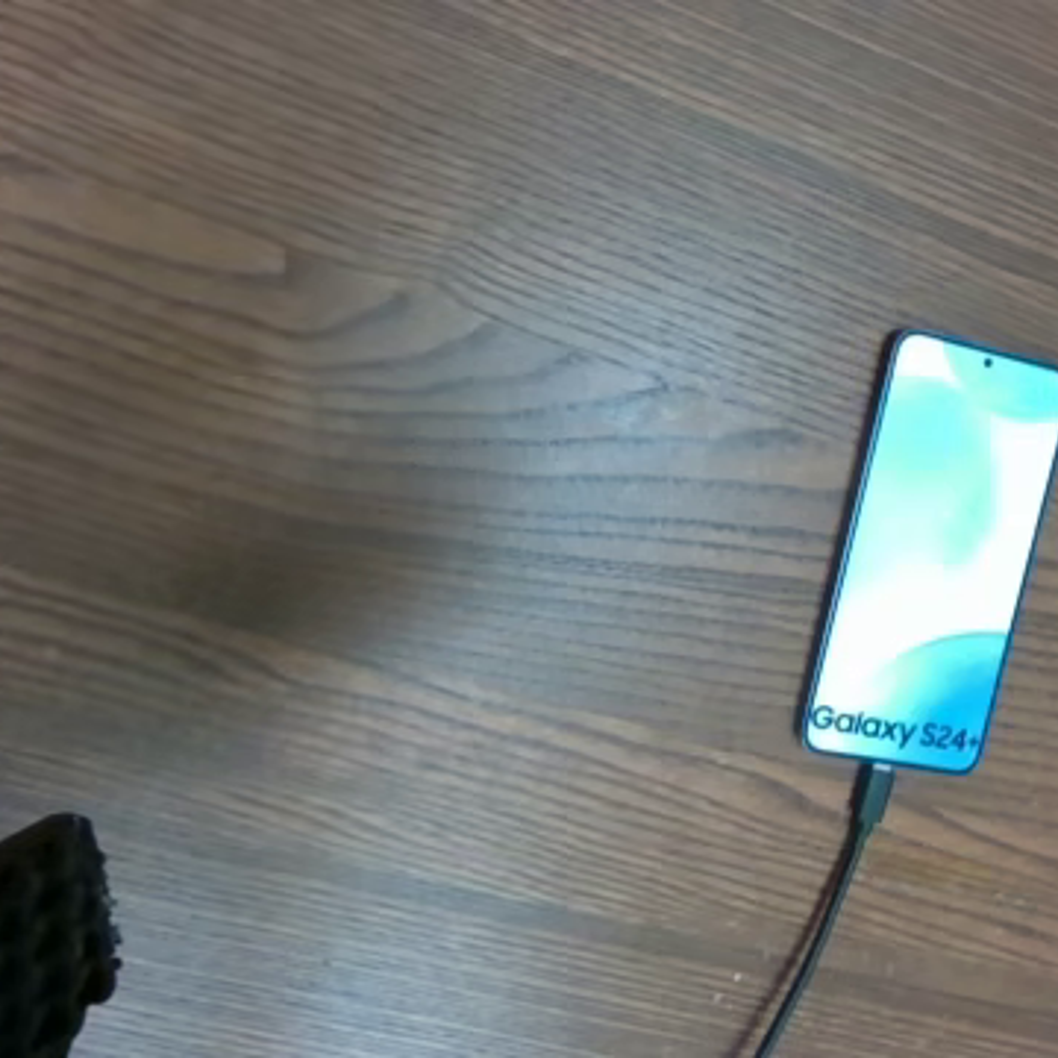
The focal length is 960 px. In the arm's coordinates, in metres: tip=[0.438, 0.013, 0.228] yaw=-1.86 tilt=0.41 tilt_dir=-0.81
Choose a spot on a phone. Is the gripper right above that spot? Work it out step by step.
Phone: pixel (968, 421)
Where the gripper would land: (420, 558)
Offset right in the picture ≈ 0.193 m
Offset up in the picture ≈ 0.048 m
Picture right, in the arm's axes = (cos(yaw), sin(yaw)) = (cos(-1.86), sin(-1.86)) = (-0.285, -0.958)
Picture up, in the arm's axes = (-sin(yaw), cos(yaw)) = (0.958, -0.285)
Move = offset right × picture right + offset up × picture up = 0.193 × (-0.285, -0.958) + 0.048 × (0.958, -0.285) = (-0.009, -0.199) m
New position = tip + move = (0.438, 0.013) + (-0.009, -0.199) = (0.429, -0.186) m
Length of the move = √((-0.009)² + (-0.199)²) = 0.199 m
Lined up (within 0.02 m)? 0.199 ≥ 0.02, so no
